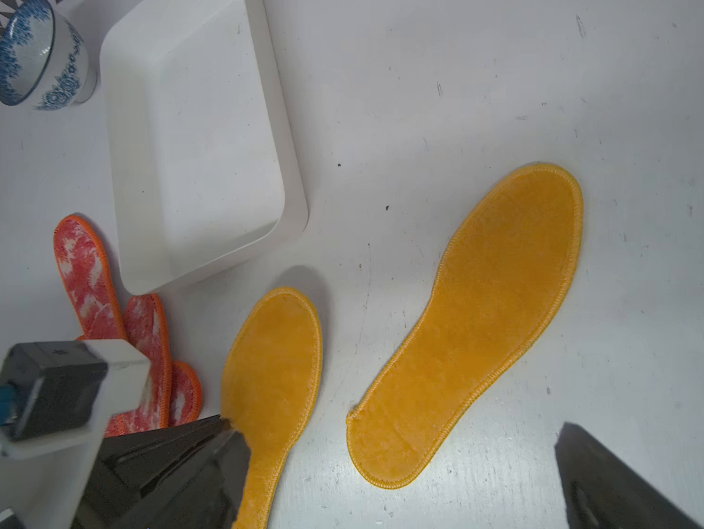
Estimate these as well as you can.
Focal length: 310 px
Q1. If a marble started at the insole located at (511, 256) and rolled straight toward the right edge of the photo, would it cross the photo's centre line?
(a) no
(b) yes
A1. (a)

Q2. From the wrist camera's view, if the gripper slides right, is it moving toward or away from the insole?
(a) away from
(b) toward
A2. (b)

